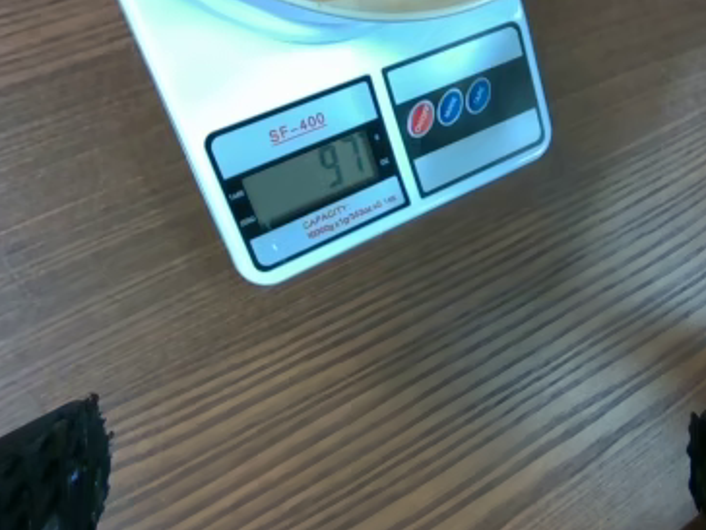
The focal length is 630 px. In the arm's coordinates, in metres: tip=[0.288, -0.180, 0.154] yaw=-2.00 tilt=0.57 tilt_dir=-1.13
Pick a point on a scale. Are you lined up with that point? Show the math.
Scale: at (350, 121)
Spot straight below the gripper: (249, 288)
Offset right in the image ≈ 0.035 m
Offset up in the image ≈ 0.066 m
Image right, in the arm's axes = (cos(yaw), sin(yaw)) = (cos(-2.00), sin(-2.00)) = (-0.416, -0.909)
Image up, in the arm's axes = (-sin(yaw), cos(yaw)) = (0.909, -0.416)
Move = offset right · image right + offset up · image up = 0.035 · (-0.416, -0.909) + 0.066 · (0.909, -0.416) = (0.045, -0.059) m
New position = tip + move = (0.288, -0.180) + (0.045, -0.059) = (0.333, -0.239) m
Length of the move = √(0.045² + (-0.059)²) = 0.074 m
Lined up (within 0.02 m)? 0.074 ≥ 0.02, so no
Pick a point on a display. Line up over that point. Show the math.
Display: at (299, 185)
Spot straight below the gripper: (249, 288)
Offset right in the image ≈ 0.016 m
Offset up in the image ≈ 0.042 m
Image right, in the arm's axes = (cos(yaw), sin(yaw)) = (cos(-2.00), sin(-2.00)) = (-0.416, -0.909)
Image up, in the arm's axes = (-sin(yaw), cos(yaw)) = (0.909, -0.416)
Move = offset right · image right + offset up · image up = 0.016 · (-0.416, -0.909) + 0.042 · (0.909, -0.416) = (0.032, -0.032) m
New position = tip + move = (0.288, -0.180) + (0.032, -0.032) = (0.320, -0.212) m
Length of the move = √(0.032² + (-0.032)²) = 0.045 m
Already lined up (within 0.02 m)? 0.045 ≥ 0.02, so no
